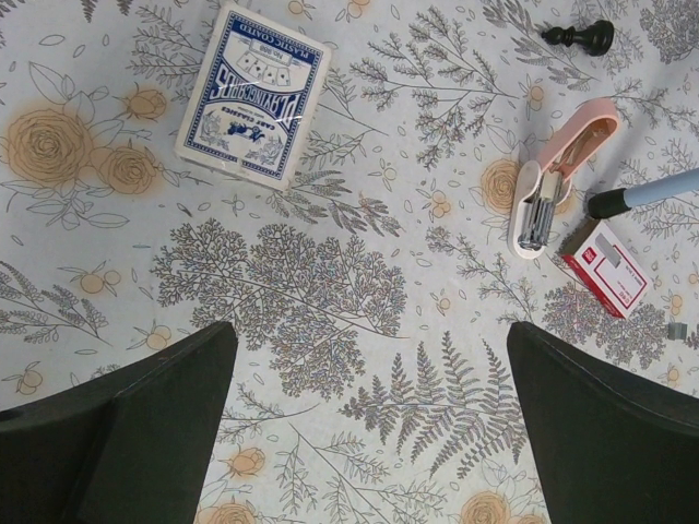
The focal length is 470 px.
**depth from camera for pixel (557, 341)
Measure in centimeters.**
11.7 cm

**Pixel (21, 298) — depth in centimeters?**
26.6 cm

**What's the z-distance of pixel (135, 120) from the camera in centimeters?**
27.5 cm

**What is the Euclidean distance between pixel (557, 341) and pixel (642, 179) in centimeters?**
30.1 cm

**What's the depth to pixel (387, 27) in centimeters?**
30.3 cm

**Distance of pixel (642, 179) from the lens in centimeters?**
34.8 cm

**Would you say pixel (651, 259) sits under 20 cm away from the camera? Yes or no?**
No

